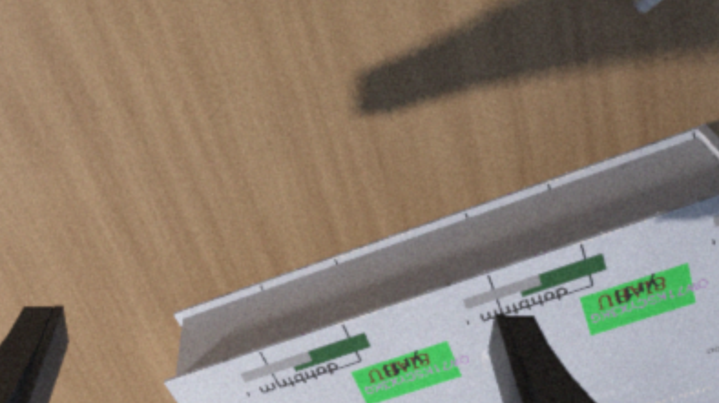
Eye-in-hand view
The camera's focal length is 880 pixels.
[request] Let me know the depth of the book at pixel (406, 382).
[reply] 0.196 m
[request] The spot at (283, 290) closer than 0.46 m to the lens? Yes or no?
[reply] Yes
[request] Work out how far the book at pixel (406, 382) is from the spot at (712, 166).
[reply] 0.078 m
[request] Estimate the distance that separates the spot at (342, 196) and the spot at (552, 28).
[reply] 0.057 m
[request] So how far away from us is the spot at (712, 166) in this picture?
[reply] 0.189 m
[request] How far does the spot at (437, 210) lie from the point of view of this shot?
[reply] 0.204 m
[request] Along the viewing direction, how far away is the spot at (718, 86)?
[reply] 0.195 m
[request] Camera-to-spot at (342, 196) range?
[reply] 0.200 m
